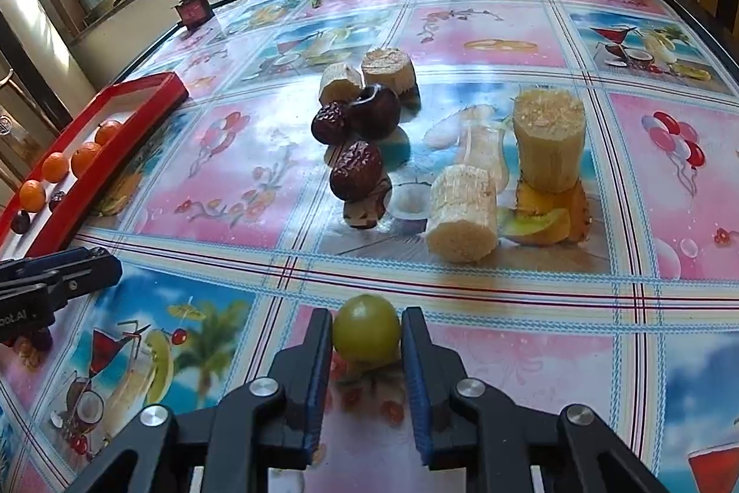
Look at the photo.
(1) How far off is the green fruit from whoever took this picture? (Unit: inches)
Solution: 4.2
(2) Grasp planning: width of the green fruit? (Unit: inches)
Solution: 0.8
